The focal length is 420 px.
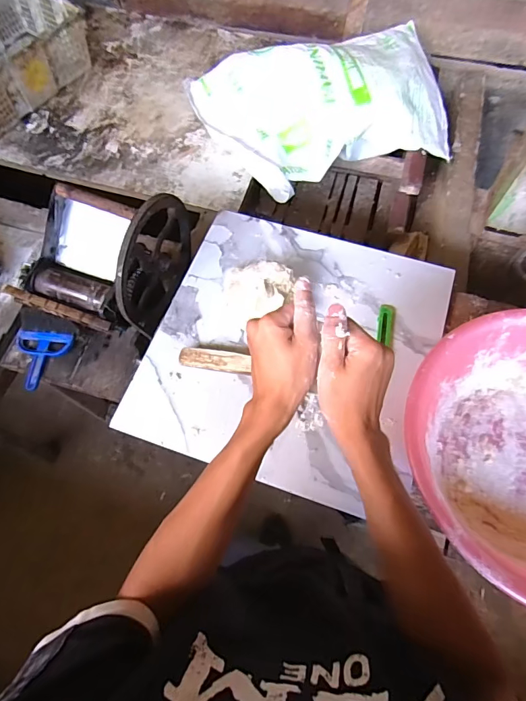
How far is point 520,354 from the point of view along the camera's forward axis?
697mm

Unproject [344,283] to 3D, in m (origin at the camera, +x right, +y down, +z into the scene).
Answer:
(0.160, -0.130, 0.808)

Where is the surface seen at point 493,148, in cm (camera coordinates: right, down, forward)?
(91.7, -80.3, 164.4)

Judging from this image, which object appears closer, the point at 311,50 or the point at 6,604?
the point at 311,50

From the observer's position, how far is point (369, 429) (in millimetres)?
397

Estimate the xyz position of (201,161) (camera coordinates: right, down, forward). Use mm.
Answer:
(-180, -561, 1245)

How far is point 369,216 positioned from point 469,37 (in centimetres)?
71.3

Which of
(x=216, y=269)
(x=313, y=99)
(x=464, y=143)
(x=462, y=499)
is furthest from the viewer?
(x=464, y=143)

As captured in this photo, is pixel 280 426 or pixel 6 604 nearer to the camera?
pixel 280 426

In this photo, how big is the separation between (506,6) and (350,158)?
30.13 inches

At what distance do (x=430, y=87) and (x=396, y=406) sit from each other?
99.9 cm

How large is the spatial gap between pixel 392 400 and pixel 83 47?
1488mm

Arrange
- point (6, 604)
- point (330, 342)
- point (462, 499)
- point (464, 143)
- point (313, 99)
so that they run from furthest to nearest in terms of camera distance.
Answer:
point (6, 604), point (464, 143), point (313, 99), point (462, 499), point (330, 342)

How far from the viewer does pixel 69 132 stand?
132.0 cm

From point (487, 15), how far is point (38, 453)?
7.024 ft

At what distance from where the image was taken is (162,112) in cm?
134.4

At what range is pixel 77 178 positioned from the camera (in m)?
1.243

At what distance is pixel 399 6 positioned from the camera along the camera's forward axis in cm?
137.1

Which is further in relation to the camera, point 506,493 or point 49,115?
point 49,115

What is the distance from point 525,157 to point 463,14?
2.640 ft

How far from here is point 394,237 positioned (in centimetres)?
132.1

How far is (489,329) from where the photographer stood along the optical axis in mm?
648

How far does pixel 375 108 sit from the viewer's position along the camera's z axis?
1104mm
